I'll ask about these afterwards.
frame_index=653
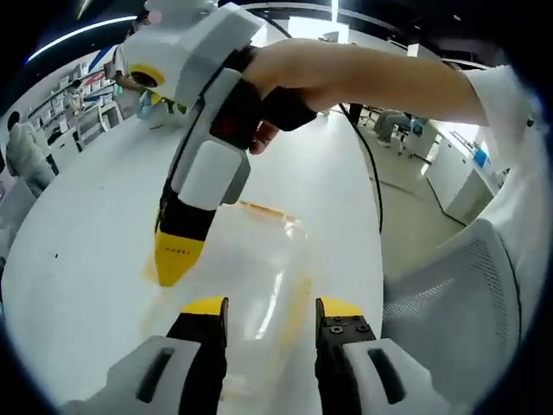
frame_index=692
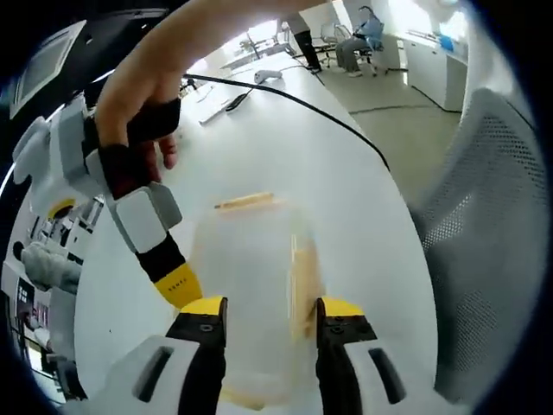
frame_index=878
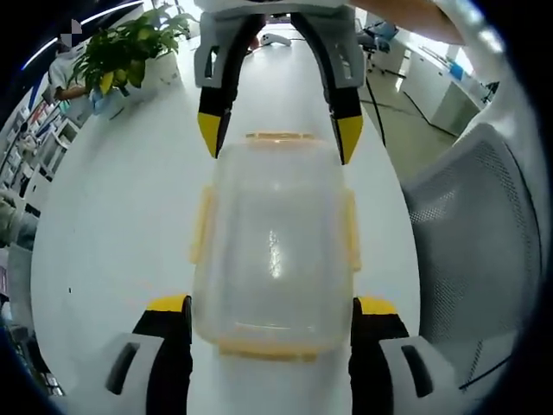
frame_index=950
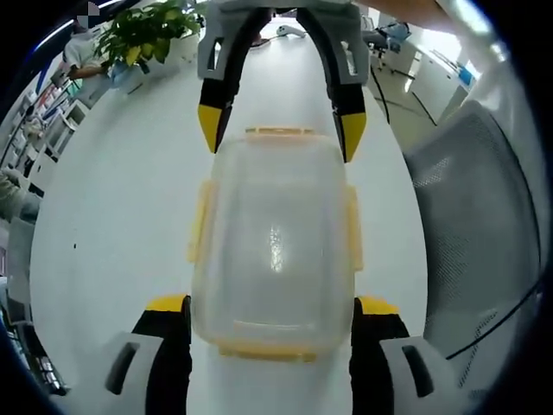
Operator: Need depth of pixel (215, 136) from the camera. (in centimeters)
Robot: 13.5 cm.
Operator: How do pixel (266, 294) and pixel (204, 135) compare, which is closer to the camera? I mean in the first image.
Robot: Pixel (204, 135).
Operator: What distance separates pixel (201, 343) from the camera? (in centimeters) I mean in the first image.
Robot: 5.5 cm.
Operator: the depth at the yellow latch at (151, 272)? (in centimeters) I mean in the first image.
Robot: 20.0 cm.
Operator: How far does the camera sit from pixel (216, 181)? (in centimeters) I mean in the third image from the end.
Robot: 34.3 cm.
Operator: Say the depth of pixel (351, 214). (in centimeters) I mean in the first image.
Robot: 29.8 cm.
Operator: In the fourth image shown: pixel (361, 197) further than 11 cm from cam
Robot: Yes.
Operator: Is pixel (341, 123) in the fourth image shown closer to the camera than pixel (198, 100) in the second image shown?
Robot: Yes.
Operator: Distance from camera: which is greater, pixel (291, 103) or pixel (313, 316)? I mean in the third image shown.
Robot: Pixel (291, 103).
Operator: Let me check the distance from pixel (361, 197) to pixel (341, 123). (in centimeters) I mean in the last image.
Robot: 12.2 cm.
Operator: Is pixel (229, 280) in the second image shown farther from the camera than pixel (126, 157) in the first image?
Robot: No.
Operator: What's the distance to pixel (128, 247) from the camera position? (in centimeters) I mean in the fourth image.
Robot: 19.9 cm.
